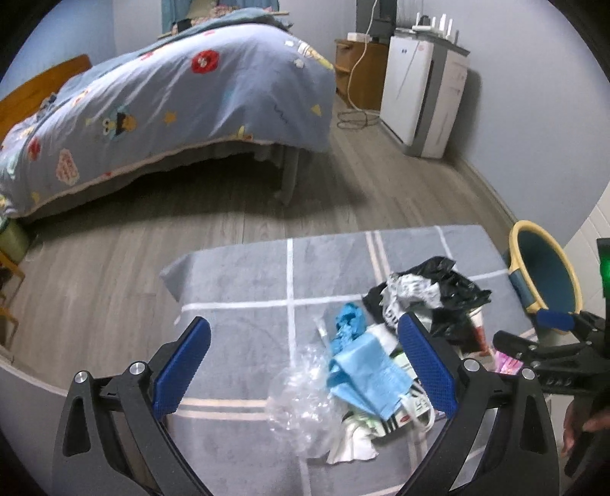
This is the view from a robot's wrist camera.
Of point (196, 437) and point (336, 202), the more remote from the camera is point (336, 202).
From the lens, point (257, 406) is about 8 inches away.
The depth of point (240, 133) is 21 inches.
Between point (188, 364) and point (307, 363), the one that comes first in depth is point (188, 364).
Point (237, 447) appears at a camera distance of 7 inches.
